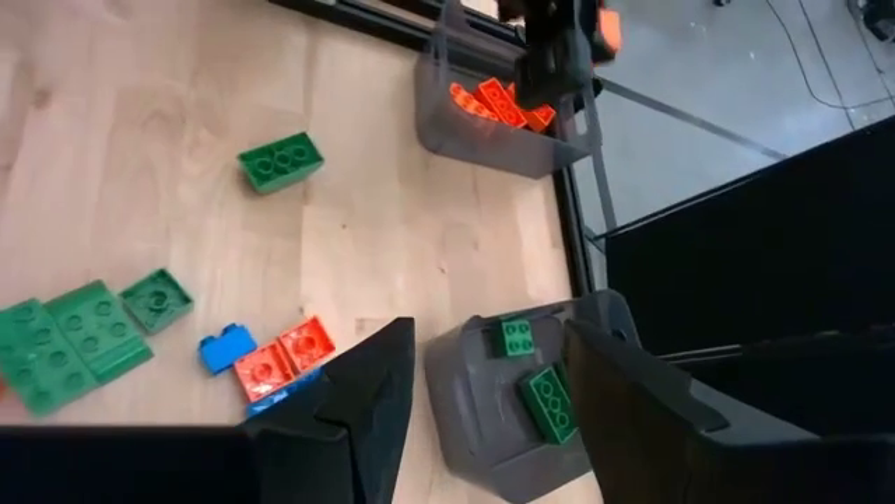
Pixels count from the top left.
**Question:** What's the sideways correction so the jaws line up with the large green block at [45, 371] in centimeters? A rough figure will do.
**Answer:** Left: 25 centimetres.

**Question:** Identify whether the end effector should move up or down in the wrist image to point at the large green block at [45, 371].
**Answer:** Down.

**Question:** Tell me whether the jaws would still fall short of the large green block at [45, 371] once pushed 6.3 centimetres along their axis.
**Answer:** Yes.

